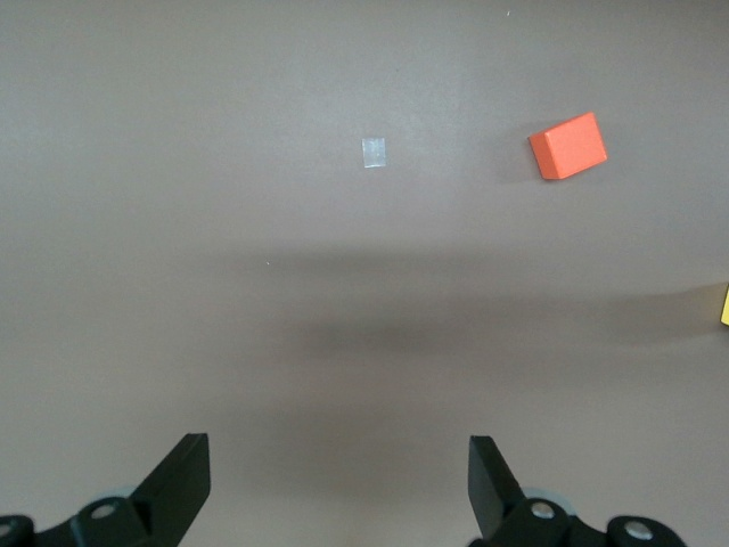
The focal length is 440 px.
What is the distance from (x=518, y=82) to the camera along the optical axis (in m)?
0.456

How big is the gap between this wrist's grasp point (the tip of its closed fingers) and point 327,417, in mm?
405

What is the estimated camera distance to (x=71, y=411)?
56.1 cm

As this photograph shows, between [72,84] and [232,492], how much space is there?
0.522 meters

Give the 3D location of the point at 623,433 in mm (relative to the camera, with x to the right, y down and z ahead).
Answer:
(318, 193, 545)

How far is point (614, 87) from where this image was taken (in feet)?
1.491

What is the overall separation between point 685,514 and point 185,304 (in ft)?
2.251

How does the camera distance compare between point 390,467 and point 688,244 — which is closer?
point 688,244

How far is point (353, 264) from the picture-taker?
0.507m

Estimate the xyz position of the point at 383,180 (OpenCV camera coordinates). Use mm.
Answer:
(17, -107, 484)

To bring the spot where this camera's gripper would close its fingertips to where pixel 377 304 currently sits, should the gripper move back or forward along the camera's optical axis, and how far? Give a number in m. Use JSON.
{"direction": "forward", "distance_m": 0.353}

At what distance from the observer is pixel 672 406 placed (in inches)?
21.05

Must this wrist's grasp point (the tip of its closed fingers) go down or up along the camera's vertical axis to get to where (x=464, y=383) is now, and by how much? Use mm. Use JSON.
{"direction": "down", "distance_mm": 65}

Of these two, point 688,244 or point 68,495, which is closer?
point 688,244

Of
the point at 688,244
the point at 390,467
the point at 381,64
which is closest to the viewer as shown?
the point at 381,64

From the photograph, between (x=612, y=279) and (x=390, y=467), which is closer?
(x=612, y=279)

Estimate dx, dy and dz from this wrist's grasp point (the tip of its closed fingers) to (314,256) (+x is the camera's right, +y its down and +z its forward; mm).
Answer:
(-50, -87, 341)

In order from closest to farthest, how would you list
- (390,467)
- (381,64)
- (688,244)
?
(381,64)
(688,244)
(390,467)

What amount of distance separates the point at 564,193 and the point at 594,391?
244 millimetres

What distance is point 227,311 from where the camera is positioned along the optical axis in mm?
524

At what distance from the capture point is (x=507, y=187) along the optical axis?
48.2 centimetres

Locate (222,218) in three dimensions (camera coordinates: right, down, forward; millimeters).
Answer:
(-164, -68, 498)

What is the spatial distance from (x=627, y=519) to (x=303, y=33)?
0.482 m

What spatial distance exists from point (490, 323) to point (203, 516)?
1.509 ft

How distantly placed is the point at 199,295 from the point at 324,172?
20.6 centimetres

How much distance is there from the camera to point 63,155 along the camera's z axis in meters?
0.487

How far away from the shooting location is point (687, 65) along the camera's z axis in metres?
0.447
